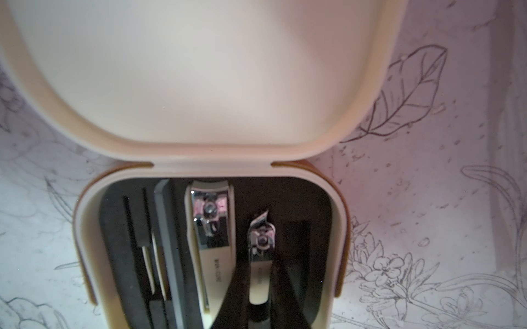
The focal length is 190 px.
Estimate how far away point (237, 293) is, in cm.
6.9
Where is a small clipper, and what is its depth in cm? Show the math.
Position in the image: (213, 235)
Endpoints: (191, 254), (235, 253)
Span in pixels = sqrt((235 - 191)^2 + (254 - 253)^2) = 44 px
Real span: about 1.8 cm
Depth = focal length * real span / span in pixels = 190 * 1.8 / 44 = 7.8 cm
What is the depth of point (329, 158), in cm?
8.8
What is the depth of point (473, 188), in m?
0.098
